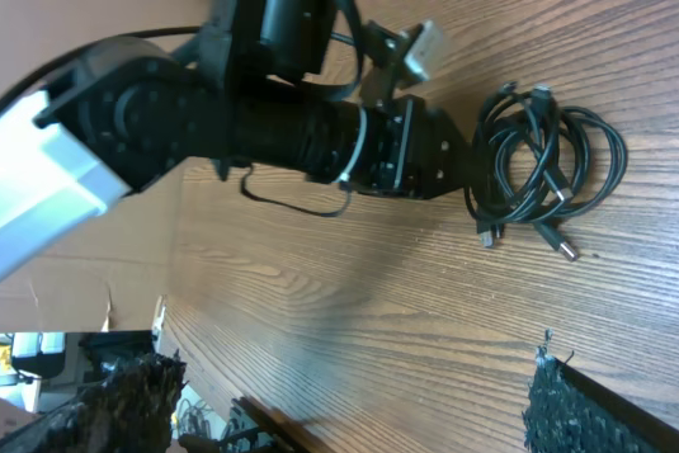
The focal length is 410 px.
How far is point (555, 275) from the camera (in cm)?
31.3
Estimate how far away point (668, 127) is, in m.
0.27
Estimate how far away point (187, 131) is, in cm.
22.0
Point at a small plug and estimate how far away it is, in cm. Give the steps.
Position in the image: (557, 242)
Edge pixels: (538, 222), (574, 259)
Size in pixels = sqrt((574 - 538)^2 + (259 - 222)^2) = 52 px
Physical size: about 3.7 cm
Distance from the camera = focal length * physical size / size in pixels = 410 * 3.7 / 52 = 29.2 cm
